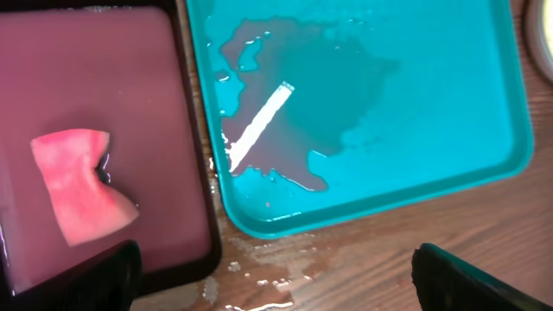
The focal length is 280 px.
From the fingertips, the distance to the pink sponge near (82, 182) comes to 0.206 m.
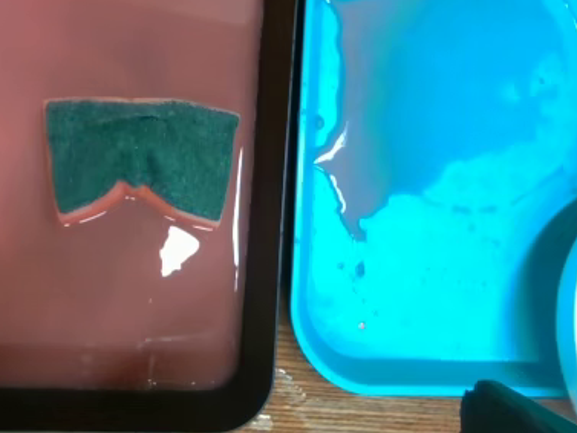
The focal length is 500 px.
From the fingertips, the distance to the sponge near (140, 156) comes to 0.149 m.
